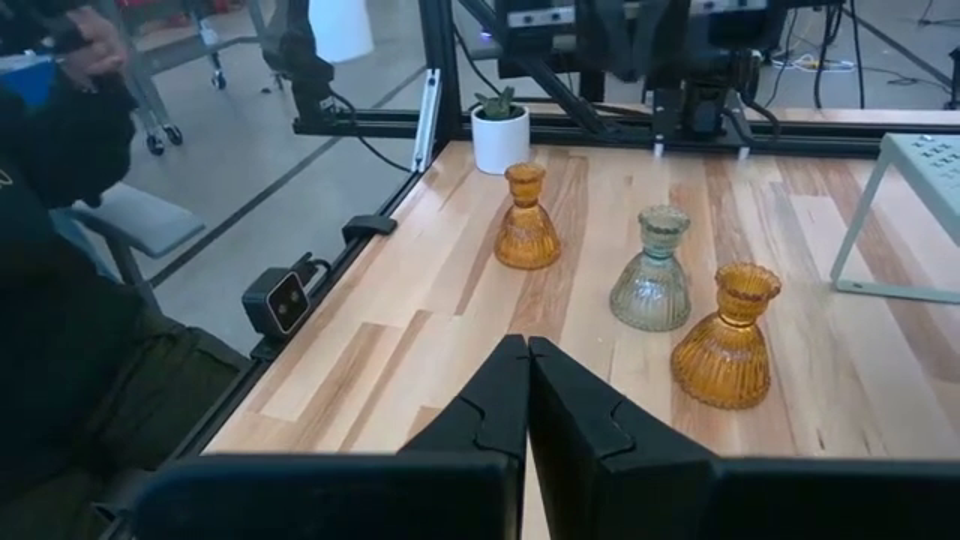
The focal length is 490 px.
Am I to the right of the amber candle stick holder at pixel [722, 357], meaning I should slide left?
no

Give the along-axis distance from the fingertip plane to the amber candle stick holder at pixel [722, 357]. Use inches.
8

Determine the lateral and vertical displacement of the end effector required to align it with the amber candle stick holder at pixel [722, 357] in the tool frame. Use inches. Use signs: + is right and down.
6, 5

